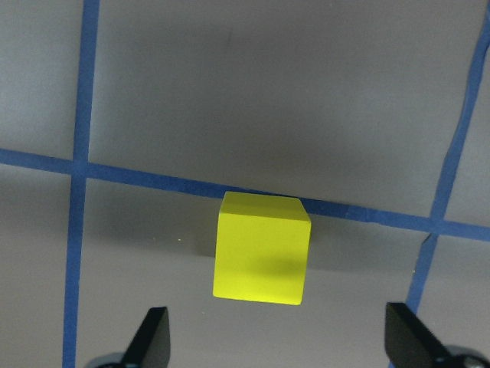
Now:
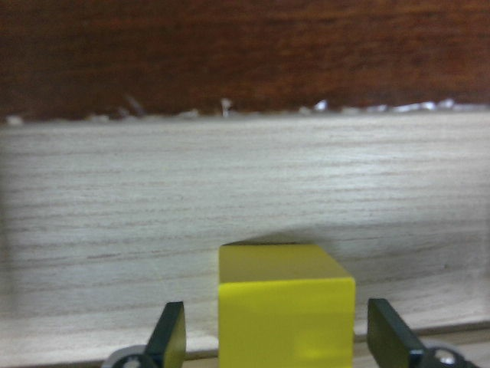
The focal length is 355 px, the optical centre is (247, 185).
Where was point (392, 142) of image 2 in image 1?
out of view
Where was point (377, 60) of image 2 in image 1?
moved
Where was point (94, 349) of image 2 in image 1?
out of view
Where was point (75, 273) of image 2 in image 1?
out of view
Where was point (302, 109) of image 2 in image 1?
moved
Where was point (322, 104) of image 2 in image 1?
moved
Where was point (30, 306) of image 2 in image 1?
out of view
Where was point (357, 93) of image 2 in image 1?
moved
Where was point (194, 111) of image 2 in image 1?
moved
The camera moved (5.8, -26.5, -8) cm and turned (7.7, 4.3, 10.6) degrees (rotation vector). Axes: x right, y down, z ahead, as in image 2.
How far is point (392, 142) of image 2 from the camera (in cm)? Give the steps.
Match in image 1: out of view, so can't triangulate
Depth ≈ 17.9 cm
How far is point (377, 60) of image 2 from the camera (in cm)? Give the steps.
Match in image 1: it moved, so can't triangulate
Depth ≈ 8.5 cm
